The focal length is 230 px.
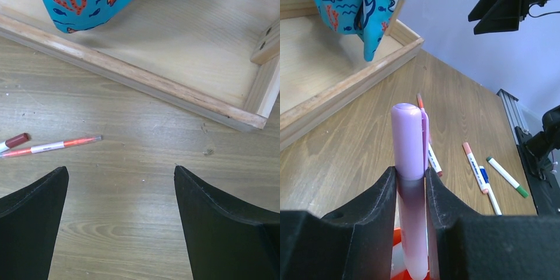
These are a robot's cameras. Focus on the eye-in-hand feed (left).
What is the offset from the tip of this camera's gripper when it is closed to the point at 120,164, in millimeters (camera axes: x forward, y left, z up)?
(185, 15, -16)

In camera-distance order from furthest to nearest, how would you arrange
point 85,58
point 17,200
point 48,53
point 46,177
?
point 48,53, point 85,58, point 46,177, point 17,200

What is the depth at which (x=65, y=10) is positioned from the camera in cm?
23.2

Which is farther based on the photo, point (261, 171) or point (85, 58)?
point (261, 171)

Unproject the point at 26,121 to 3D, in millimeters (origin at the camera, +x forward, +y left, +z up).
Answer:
(330, 168, 27)

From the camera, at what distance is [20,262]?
0.08 meters

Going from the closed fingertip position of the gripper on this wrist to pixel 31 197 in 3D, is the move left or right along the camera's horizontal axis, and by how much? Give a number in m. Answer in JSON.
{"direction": "left", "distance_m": 0.031}

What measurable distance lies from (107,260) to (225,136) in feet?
0.83

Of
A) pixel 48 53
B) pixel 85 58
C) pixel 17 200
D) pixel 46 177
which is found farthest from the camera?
pixel 48 53

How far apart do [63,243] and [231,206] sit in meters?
0.32

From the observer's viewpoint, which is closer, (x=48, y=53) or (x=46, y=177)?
(x=46, y=177)

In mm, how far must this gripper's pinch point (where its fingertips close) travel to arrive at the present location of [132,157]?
186

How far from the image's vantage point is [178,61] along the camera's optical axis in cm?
33.0

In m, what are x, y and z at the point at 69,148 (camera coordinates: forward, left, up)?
(0.332, 0.104, -0.012)

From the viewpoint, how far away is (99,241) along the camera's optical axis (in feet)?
1.09

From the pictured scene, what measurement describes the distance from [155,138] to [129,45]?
5.46 inches

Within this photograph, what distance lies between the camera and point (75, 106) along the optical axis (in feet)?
1.09

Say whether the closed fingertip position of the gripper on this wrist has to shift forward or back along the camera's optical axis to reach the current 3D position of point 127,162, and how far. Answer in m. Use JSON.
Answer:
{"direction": "forward", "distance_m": 0.186}

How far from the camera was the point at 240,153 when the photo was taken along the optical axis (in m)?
0.34

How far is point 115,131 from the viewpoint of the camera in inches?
13.13

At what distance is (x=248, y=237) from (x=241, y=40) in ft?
1.12

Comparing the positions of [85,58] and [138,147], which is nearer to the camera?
[85,58]

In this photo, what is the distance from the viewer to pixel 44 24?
32.5 cm

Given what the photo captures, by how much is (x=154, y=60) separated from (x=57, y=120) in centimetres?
16.6

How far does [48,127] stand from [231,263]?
12.30 inches

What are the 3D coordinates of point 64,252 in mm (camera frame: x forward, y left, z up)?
(333, 112, -167)

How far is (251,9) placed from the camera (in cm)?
33.2
